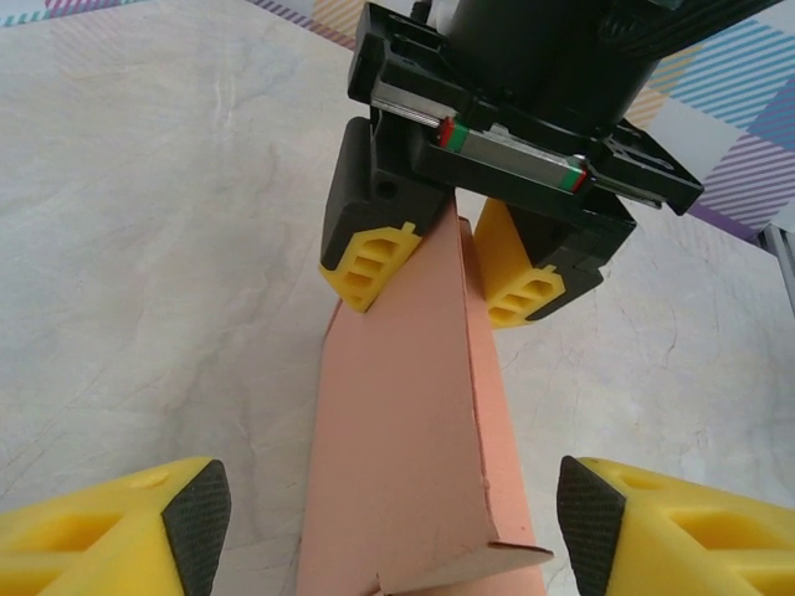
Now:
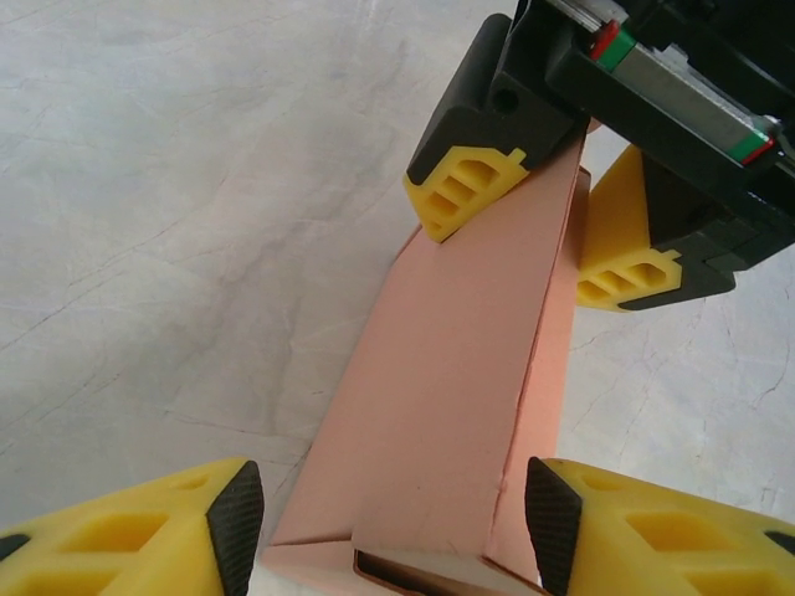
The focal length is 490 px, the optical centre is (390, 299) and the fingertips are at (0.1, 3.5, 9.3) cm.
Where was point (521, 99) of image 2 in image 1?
[398, 186]
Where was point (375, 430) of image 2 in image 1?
[359, 492]
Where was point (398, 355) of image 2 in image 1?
[357, 421]
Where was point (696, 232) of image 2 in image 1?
[560, 248]
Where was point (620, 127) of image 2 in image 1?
[478, 188]
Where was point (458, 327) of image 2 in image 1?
[402, 377]
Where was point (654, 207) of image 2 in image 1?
[525, 237]
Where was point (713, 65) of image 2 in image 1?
[526, 130]
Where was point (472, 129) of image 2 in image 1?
[367, 217]
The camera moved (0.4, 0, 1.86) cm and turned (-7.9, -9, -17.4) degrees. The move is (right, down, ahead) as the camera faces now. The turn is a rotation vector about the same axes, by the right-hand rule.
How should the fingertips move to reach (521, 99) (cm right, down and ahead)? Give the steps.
Same point in image 1: (398, 186)
Lens distortion: small
With the camera's turn undone = (398, 186) rotated by (7.9, 9, 17.4) degrees = (523, 130)
Parallax in y = 130 − 99 = 31 px
Pixels from centre = 130 − 299 = -169 px
Depth = (focal length × move down − pixels from centre × move ahead) / parallax = (490 × 0 − (-169) × 1.86) / 31 = (0 − (-314.34)) / 31 = 314.34 / 31 = 10.1 cm
Right of the camera = (x − centre x) × depth / focal length = (521 − 390) × 10.1 / 490 = 2.7 cm
Down from the camera = (y − centre y) × depth / focal length = (99 − 299) × 10.1 / 490 = -4.1 cm
Offset = (right, down, depth) − fingertips = (2.7, -4.1, 10.1) − (0.1, 3.5, 9.3) = (2.6, -7.6, 0.8) cm
Between the fingers? no
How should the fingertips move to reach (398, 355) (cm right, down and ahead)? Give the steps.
Same point in image 1: (357, 421)
Lens distortion: small
With the camera's turn undone = (357, 421) rotated by (7.9, 9, 17.4) degrees = (409, 348)
Parallax in x = 409 − 398 = 11 px
Pixels from centre = 409 − 390 = 19 px
Depth = (focal length × move right − pixels from centre × move ahead) / parallax = (490 × 0.4 − 19 × 1.86) / 11 = (196 − 35.34) / 11 = 160.66 / 11 = 14.6 cm
Right of the camera = (x − centre x) × depth / focal length = (398 − 390) × 14.6 / 490 = 0.2 cm
Down from the camera = (y − centre y) × depth / focal length = (355 − 299) × 14.6 / 490 = 1.7 cm
Offset = (right, down, depth) − fingertips = (0.2, 1.7, 14.6) − (0.1, 3.5, 9.3) = (0.1, -1.8, 5.3) cm
Between the fingers? no
